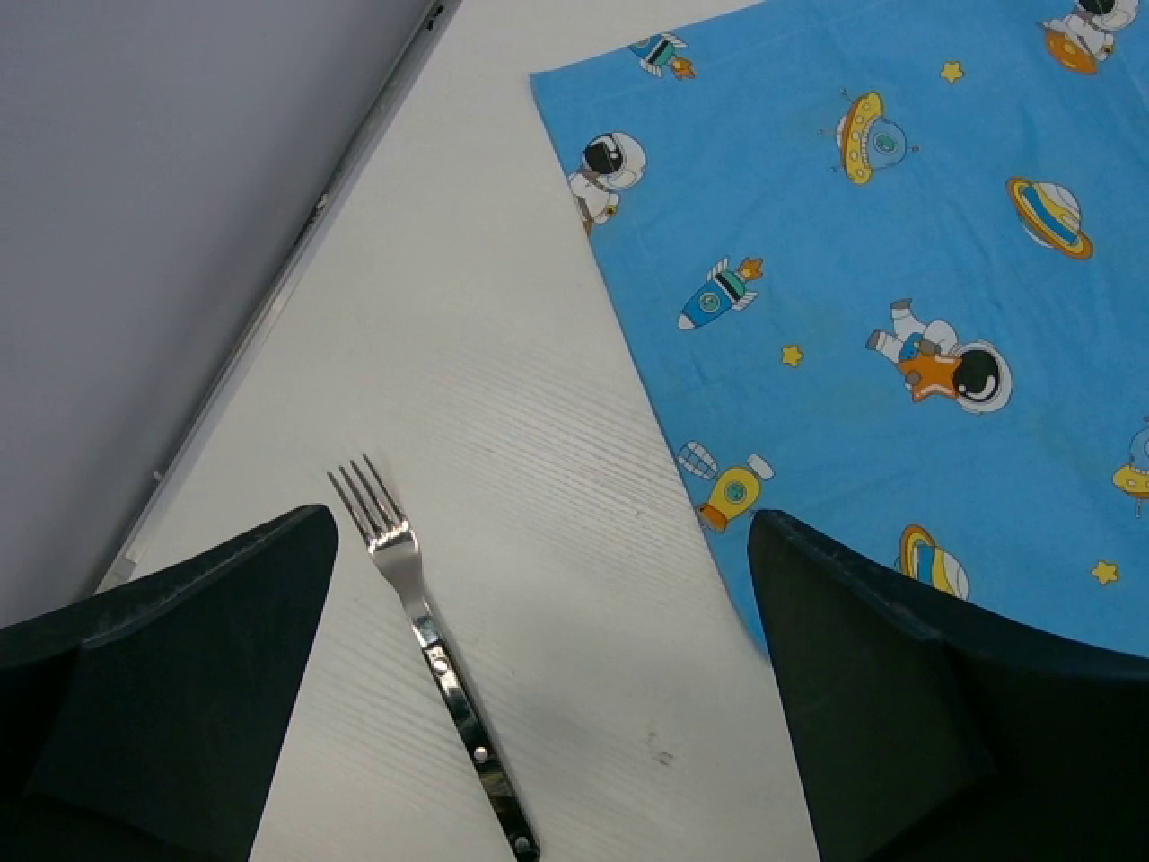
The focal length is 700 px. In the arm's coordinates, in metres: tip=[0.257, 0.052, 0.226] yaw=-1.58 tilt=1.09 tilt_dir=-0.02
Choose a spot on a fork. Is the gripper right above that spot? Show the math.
Fork: at (431, 638)
Spot straight below the gripper: (551, 561)
Gap right in the picture ≈ -0.060 m
Gap up in the picture ≈ -0.038 m
Picture right, in the arm's axes = (cos(yaw), sin(yaw)) = (cos(-1.58), sin(-1.58)) = (-0.009, -1.000)
Picture up, in the arm's axes = (-sin(yaw), cos(yaw)) = (1.000, -0.009)
Move = gap right × picture right + gap up × picture up = -0.060 × (-0.009, -1.000) + (-0.038) × (1.000, -0.009) = (-0.037, 0.060) m
New position = tip + move = (0.257, 0.052) + (-0.037, 0.060) = (0.220, 0.112) m
Distance to move = √((-0.037)² + 0.060²) = 0.070 m
Lined up (within 0.02 m)? 0.070 ≥ 0.02, so no
